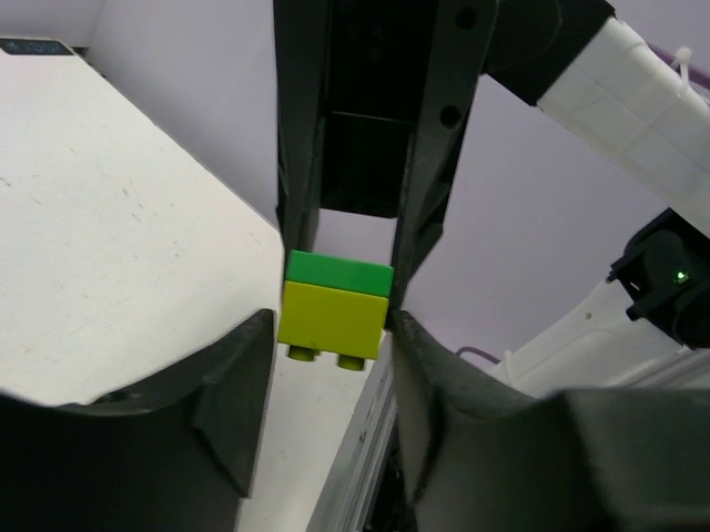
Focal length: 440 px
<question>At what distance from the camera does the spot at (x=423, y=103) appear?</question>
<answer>Approximately 15.9 cm</answer>
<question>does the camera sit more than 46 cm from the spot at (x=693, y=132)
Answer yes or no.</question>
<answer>No</answer>
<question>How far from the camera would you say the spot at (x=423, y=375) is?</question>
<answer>Approximately 8.8 cm</answer>
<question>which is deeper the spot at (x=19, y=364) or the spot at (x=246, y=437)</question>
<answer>The spot at (x=19, y=364)</answer>
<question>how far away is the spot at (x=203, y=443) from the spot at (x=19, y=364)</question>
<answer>Approximately 37.4 cm</answer>
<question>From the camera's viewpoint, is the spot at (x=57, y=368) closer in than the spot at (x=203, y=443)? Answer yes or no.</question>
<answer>No</answer>
